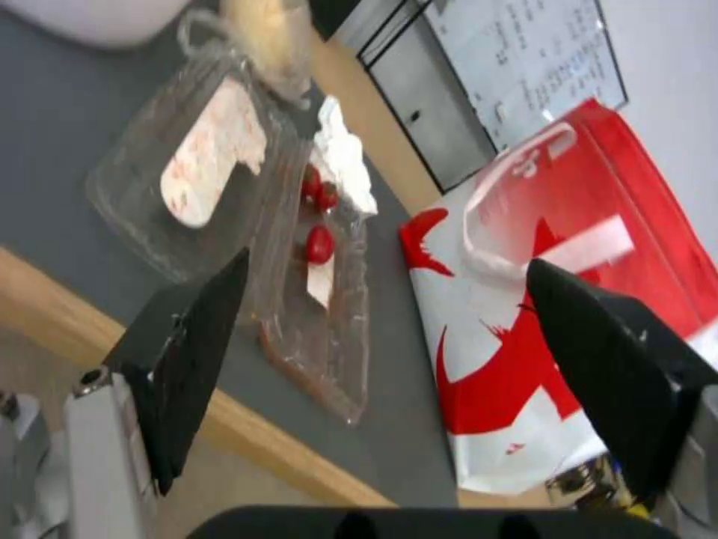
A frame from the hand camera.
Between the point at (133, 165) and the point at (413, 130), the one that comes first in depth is the point at (133, 165).
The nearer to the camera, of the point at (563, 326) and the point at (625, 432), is the point at (625, 432).
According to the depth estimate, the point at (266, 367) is 0.254 m from the camera.
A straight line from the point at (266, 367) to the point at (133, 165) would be 0.131 m long.
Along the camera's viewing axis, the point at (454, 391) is 0.423 m out.
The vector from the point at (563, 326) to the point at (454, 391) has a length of 0.336 m.
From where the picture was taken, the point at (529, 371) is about 0.370 m away.
